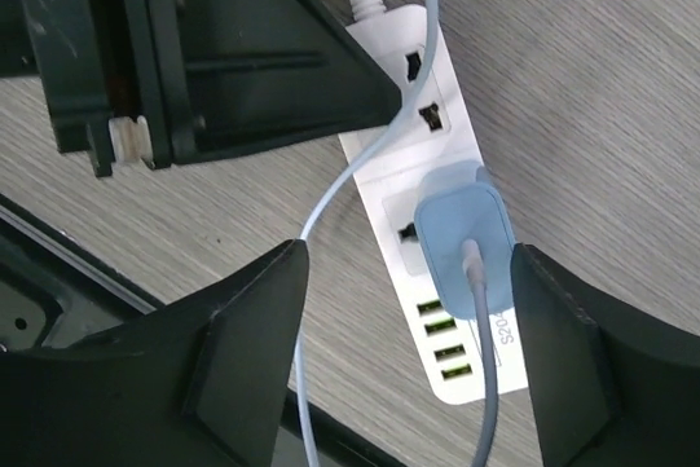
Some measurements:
Input: Would the blue plug appear on the left or right if this photo were shown mirrored?
A) left
B) right
Output: A
Input: If I push the blue plug from its left side, will it move toward the centre or away from the centre of the photo?
A) toward the centre
B) away from the centre
Output: B
